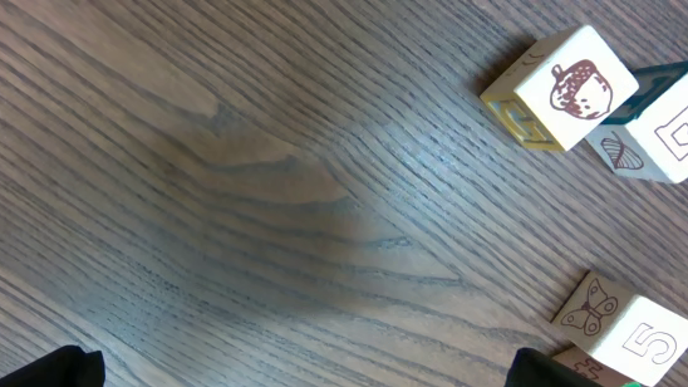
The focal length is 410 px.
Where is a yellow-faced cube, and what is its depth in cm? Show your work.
Location: (568, 83)
Edge pixels: (526, 51), (593, 127)
Span in the image = √((593 − 526)² + (127 − 51)²) = 101 px
True span ≈ 3.7 cm
Depth = focal length × true span / span in the image = 410 × 3.7 / 101 = 15.0 cm
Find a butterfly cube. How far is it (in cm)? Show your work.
Location: (629, 332)
Edge pixels: (605, 363), (640, 296)
Span in the image = √((640 − 605)² + (363 − 296)²) = 76 px
True span ≈ 3.0 cm
Depth = focal length × true span / span in the image = 410 × 3.0 / 76 = 16.2 cm
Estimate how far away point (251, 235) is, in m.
0.18
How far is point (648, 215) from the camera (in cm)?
17.9
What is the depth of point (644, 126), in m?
0.14
